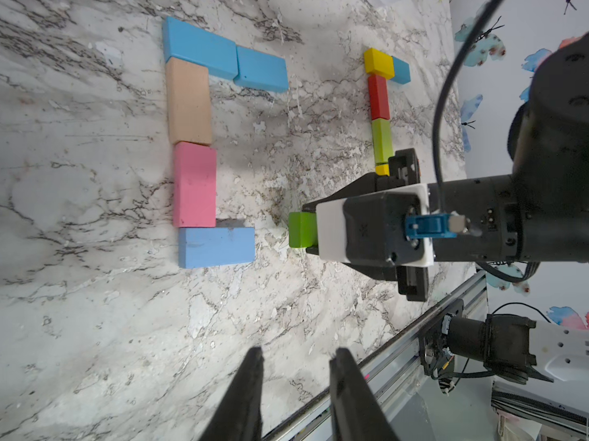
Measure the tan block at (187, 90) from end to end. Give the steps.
Physical size ≈ 6.1 cm
Edges: (186, 61), (191, 142)
Size in the image = √((191 − 186)² + (142 − 61)²) = 81 px
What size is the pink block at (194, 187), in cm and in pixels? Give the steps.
Physical size ≈ 6.0 cm
Edges: (194, 226), (195, 143)
Size in the image = √((195 − 194)² + (226 − 143)²) = 83 px
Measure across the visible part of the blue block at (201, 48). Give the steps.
Physical size ≈ 5.9 cm
Edges: (163, 37), (236, 59)
Size in the image = √((236 − 163)² + (59 − 37)²) = 76 px
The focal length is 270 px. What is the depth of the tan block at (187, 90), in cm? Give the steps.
Distance from the camera = focal length × physical size ÷ size in the image = 270 × 6.1 ÷ 81 = 20.3 cm
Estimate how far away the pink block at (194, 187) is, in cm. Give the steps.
Distance from the camera = focal length × physical size ÷ size in the image = 270 × 6.0 ÷ 83 = 19.5 cm
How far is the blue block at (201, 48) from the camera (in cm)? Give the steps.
Distance from the camera = focal length × physical size ÷ size in the image = 270 × 5.9 ÷ 76 = 21.0 cm
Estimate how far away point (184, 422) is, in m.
0.206
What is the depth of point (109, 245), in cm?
18.2
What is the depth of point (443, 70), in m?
0.625
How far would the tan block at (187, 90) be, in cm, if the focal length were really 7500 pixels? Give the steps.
Distance from the camera = focal length × physical size ÷ size in the image = 7500 × 6.1 ÷ 81 = 564.8 cm
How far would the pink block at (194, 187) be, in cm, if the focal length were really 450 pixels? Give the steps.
Distance from the camera = focal length × physical size ÷ size in the image = 450 × 6.0 ÷ 83 = 32.5 cm
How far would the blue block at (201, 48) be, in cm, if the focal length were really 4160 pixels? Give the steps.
Distance from the camera = focal length × physical size ÷ size in the image = 4160 × 5.9 ÷ 76 = 322.9 cm
